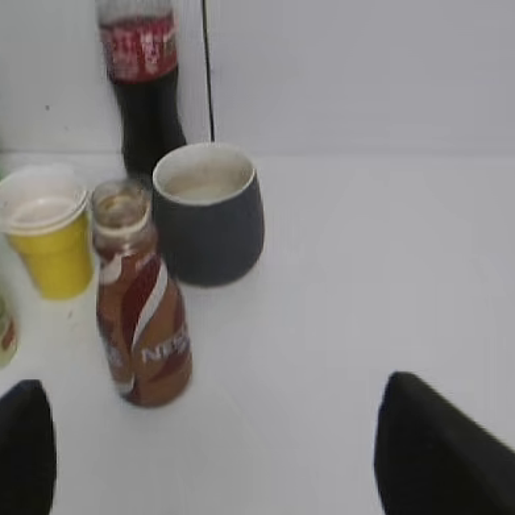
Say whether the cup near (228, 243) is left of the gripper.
nope

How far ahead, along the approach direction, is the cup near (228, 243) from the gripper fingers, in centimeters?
34.6 centimeters

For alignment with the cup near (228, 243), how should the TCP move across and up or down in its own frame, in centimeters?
1.4 centimeters right, then 9.0 centimeters down

